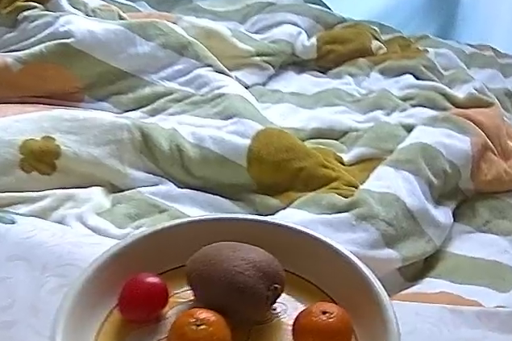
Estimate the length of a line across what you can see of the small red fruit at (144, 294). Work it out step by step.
Physical size ≈ 3.3 cm
Endpoints: (133, 324), (153, 274)
Apparent size = √((153 − 133)² + (324 − 274)²) = 54 px
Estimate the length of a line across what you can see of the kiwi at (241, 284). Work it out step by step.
Physical size ≈ 5.9 cm
Endpoints: (193, 252), (273, 306)
Apparent size = √((273 − 193)² + (306 − 252)²) = 97 px
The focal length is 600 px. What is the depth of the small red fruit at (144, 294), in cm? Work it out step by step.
Distance = focal length × physical size ÷ apparent size = 600 × 3.3 ÷ 54 = 36.7 cm
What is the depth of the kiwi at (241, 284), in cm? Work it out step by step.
Distance = focal length × physical size ÷ apparent size = 600 × 5.9 ÷ 97 = 36.5 cm
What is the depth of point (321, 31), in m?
1.126
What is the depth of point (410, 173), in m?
0.696
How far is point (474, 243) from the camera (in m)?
0.686
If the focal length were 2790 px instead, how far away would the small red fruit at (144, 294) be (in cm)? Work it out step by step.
Distance = focal length × physical size ÷ apparent size = 2790 × 3.3 ÷ 54 = 170.5 cm
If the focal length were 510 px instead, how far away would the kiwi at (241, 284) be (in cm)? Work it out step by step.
Distance = focal length × physical size ÷ apparent size = 510 × 5.9 ÷ 97 = 31.0 cm
